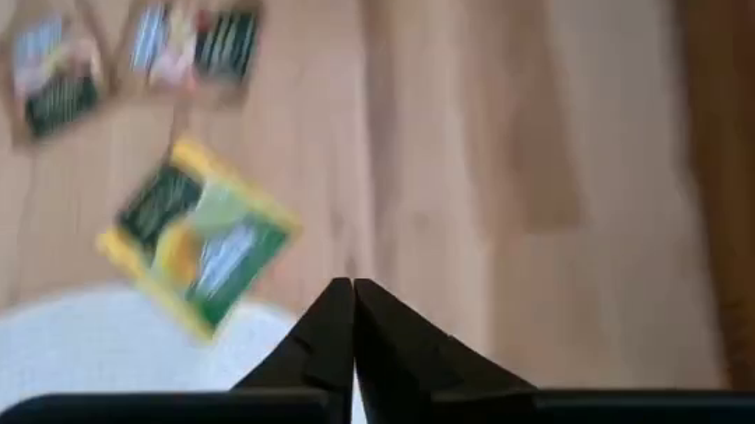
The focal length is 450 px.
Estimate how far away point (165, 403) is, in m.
0.034
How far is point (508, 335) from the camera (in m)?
0.179
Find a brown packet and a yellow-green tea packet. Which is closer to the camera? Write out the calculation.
Brown packet: at (51, 70), depth ≈ 24.6 cm
Yellow-green tea packet: at (200, 231), depth ≈ 20.7 cm
Comparison: 20.7 < 24.6
Answer: yellow-green tea packet
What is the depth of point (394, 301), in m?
0.090
